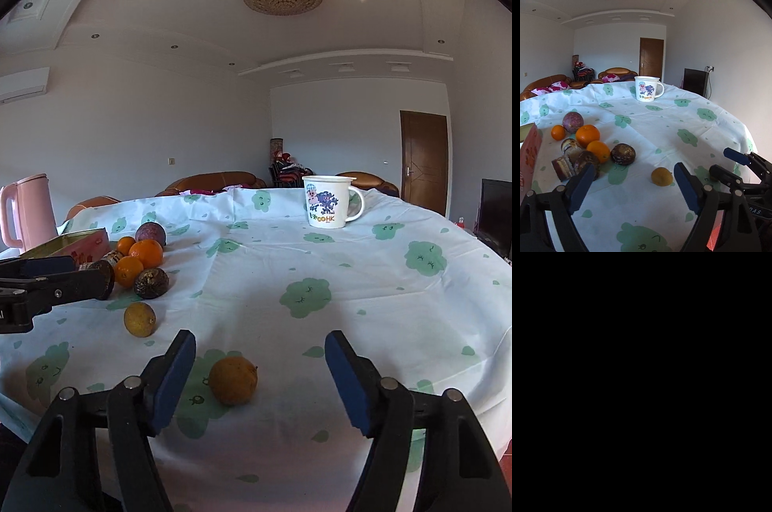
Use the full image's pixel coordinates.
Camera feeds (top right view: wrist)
**Under 0.4 metres from the camera, the dark mottled passion fruit at (623, 154)?**
Yes.

**depth from camera for the purple passion fruit at (572, 122)**
0.216 metres.

**Where along the depth axis is the spot at pixel (564, 67), counting from the camera?**
2.997 metres.

**Depth to the spot at pixel (604, 208), please.**
0.108 metres.

**How far is the dark mottled passion fruit at (623, 154) to the purple passion fruit at (572, 122)?**
0.138 metres.

**How distant is the spot at pixel (611, 204) from the spot at pixel (597, 66)?**
4.731 metres.

